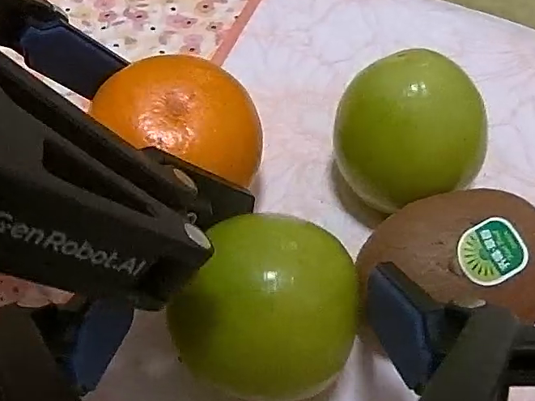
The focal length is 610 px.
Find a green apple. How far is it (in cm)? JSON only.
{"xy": [266, 318], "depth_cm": 12.1}
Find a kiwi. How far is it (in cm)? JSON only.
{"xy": [473, 245], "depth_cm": 15.7}
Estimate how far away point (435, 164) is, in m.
0.181
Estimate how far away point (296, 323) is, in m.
0.122
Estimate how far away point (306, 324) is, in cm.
12.2
